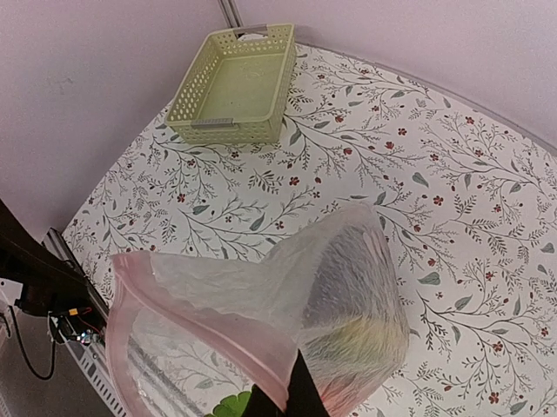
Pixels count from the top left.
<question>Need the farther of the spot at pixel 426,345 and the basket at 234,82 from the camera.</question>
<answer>the basket at 234,82</answer>
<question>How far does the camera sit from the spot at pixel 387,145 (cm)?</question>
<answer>47.8 cm</answer>
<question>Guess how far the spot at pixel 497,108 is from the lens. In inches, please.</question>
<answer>18.0 in</answer>
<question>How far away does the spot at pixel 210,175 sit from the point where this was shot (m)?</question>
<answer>0.528 m</answer>
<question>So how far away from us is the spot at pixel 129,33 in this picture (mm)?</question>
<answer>519 mm</answer>
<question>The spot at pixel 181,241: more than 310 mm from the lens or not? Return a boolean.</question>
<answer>true</answer>
